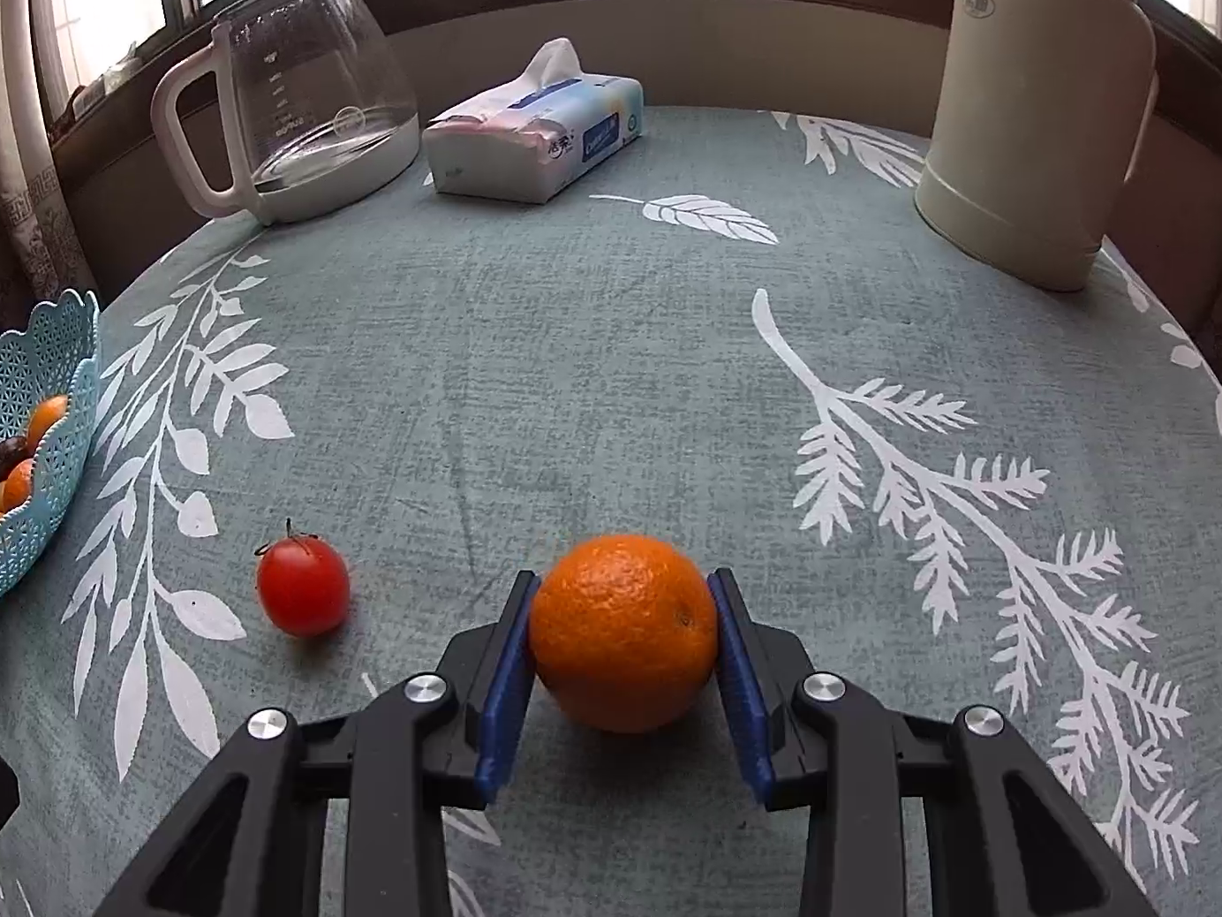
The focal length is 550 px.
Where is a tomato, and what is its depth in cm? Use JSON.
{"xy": [303, 585], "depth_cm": 12.0}
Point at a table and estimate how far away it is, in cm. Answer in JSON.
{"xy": [541, 359], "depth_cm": 19.5}
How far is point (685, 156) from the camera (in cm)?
31.9
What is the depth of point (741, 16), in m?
0.376
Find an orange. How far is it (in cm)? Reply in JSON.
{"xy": [622, 631], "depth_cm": 9.1}
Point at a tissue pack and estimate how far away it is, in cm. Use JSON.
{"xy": [531, 138], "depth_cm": 25.7}
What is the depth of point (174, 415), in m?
0.196
